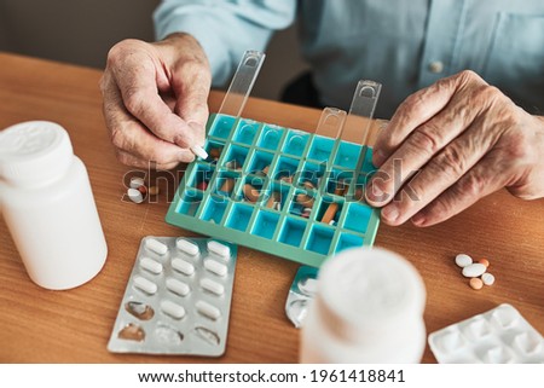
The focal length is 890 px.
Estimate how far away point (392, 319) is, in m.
0.423
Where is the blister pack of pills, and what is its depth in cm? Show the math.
Pixel: (177, 297)
Edge pixels: (134, 352), (221, 242)
Size in the image = √((221 − 134)² + (352 − 242)²) = 140 px
Real size ≈ 8.7 cm
Distance from the camera = focal length × real size ÷ size in the image = 890 × 8.7 ÷ 140 = 55.3 cm
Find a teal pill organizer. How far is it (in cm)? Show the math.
Pixel: (282, 180)
Edge pixels: (180, 185), (374, 168)
Size in the image = √((374 − 180)² + (185 − 168)²) = 195 px
Real size ≈ 12.9 cm
Distance from the camera = focal length × real size ÷ size in the image = 890 × 12.9 ÷ 195 = 58.9 cm
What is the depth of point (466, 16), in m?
0.713
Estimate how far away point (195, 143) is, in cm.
59.4
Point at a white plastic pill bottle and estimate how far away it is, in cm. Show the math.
Pixel: (365, 311)
Edge pixels: (300, 353), (420, 276)
Size in the image = √((420 − 300)² + (353 − 276)²) = 143 px
Real size ≈ 7.0 cm
Distance from the camera = focal length × real size ÷ size in the image = 890 × 7.0 ÷ 143 = 43.6 cm
